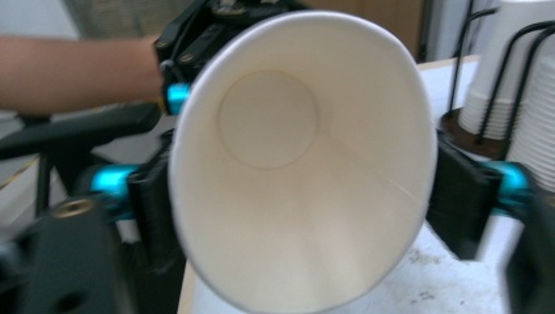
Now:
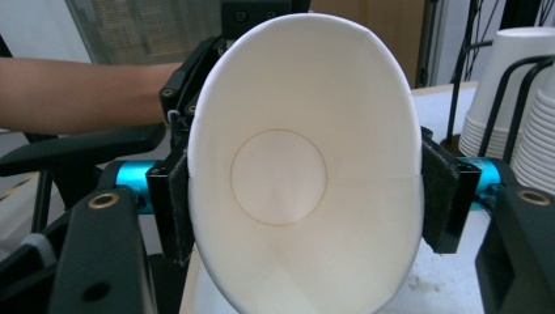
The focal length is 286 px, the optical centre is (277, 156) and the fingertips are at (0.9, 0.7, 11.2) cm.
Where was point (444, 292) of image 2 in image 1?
[444, 263]
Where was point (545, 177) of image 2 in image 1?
[546, 147]
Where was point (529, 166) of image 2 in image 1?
[530, 138]
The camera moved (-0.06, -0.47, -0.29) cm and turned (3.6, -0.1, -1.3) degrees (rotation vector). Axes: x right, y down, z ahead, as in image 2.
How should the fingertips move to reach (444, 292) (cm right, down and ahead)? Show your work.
In image 1: (444, 263)
Lens distortion: small
Without the rotation = (444, 263) rotated by (-3.6, 0.1, 1.3) degrees = (446, 288)
Parallax in y = 288 − 292 = -4 px, too small to triangulate
Estimated depth ≈ 20.5 cm
Right of the camera ≈ 12.1 cm
Down from the camera ≈ 9.9 cm
From the fingertips = (right, down, depth) − fingertips = (12.1, 9.9, 20.5) − (0.9, 0.7, 11.2) = (11.2, 9.2, 9.3) cm
Between the fingers? no
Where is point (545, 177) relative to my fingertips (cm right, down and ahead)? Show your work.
In image 1: (546, 147)
Lens distortion: small
Without the rotation = (546, 147) rotated by (-3.6, 0.1, 1.3) degrees = (547, 171)
Parallax in y = 171 − 177 = -6 px, too small to triangulate
Estimated depth ≈ 22.0 cm
Right of the camera ≈ 20.8 cm
Down from the camera ≈ 1.6 cm
From the fingertips = (right, down, depth) − fingertips = (20.8, 1.6, 22.0) − (0.9, 0.7, 11.2) = (19.9, 0.9, 10.8) cm
Between the fingers? no
